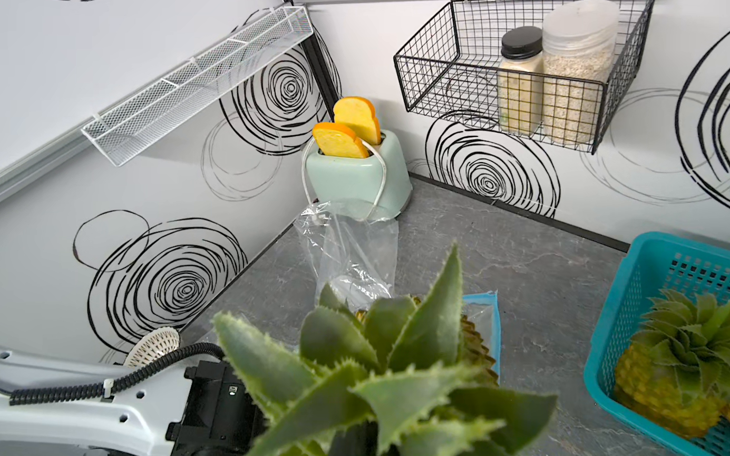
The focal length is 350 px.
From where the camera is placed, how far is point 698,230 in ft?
1.712

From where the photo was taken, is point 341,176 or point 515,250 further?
point 341,176

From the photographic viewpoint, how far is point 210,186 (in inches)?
31.85

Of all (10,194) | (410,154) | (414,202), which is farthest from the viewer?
(410,154)

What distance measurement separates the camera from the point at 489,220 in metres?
0.727

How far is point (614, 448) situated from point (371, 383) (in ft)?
1.721

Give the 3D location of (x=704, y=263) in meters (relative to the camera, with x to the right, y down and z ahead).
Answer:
(0.464, 0.045, 0.456)

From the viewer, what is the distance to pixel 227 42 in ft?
2.321

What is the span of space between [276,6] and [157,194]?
17.88 inches

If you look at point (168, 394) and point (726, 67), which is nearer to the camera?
point (168, 394)

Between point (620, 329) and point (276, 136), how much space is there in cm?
78.2

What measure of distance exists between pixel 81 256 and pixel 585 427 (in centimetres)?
86.6

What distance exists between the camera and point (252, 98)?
0.812 m

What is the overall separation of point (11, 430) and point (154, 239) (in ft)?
1.752

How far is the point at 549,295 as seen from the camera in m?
0.588

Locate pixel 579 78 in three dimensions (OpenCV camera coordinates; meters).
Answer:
(0.205, -0.133, 0.319)

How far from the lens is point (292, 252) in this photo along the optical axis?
84.5cm

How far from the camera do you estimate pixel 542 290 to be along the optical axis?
59.6 centimetres

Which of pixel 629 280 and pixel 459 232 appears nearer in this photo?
pixel 629 280

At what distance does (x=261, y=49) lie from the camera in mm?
730

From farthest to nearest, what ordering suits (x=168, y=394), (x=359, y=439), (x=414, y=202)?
(x=414, y=202) > (x=168, y=394) > (x=359, y=439)

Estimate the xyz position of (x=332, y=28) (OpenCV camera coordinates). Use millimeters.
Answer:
(-72, -418, 781)

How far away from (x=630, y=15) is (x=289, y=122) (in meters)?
0.714
